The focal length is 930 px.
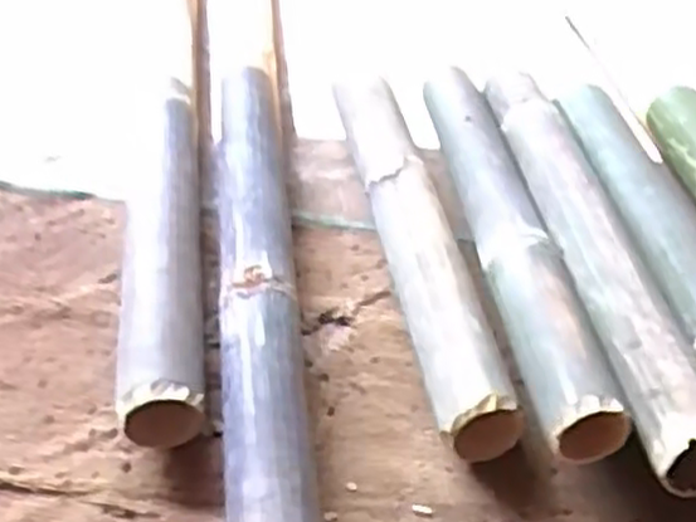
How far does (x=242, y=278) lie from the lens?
78.4 centimetres

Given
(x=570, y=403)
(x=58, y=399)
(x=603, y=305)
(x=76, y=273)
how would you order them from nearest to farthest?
(x=570, y=403), (x=603, y=305), (x=58, y=399), (x=76, y=273)

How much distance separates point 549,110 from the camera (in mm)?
894

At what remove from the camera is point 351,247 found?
0.888m

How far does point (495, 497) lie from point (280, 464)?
159 mm

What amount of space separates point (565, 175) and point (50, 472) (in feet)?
1.543

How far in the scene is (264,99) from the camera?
1019 millimetres

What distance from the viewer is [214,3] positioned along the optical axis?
1861 millimetres

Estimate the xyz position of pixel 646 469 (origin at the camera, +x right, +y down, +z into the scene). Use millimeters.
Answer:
(212, 149, 644)

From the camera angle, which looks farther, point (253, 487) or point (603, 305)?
point (603, 305)

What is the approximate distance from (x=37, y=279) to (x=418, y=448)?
0.412 m

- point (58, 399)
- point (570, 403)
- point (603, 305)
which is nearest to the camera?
point (570, 403)

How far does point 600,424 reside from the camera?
0.618 meters

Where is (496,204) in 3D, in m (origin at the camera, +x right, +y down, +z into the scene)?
(0.123, -0.047, 0.760)

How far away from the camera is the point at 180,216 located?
84.6 centimetres

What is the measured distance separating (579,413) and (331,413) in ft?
0.713

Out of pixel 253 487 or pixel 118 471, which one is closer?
pixel 253 487

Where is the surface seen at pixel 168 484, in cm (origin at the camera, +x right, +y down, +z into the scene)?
(-13.5, 17.0, 72.1)

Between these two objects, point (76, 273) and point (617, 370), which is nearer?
point (617, 370)

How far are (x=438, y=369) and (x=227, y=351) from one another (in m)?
0.166

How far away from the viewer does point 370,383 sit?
0.766 m

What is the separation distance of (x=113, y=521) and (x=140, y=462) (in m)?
0.051

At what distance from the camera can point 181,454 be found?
73.6cm
